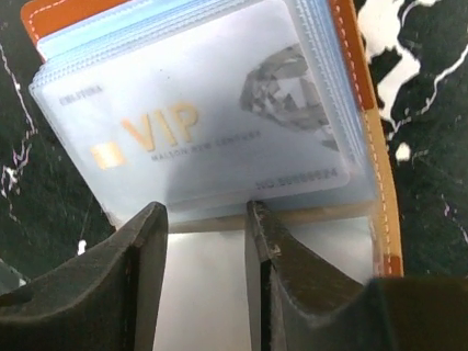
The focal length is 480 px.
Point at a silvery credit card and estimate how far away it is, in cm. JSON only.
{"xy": [192, 124], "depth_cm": 13.9}
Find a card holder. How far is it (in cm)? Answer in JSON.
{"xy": [201, 90], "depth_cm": 13.2}
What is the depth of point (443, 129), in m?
0.125
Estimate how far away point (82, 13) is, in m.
0.149
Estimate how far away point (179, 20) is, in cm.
12.8
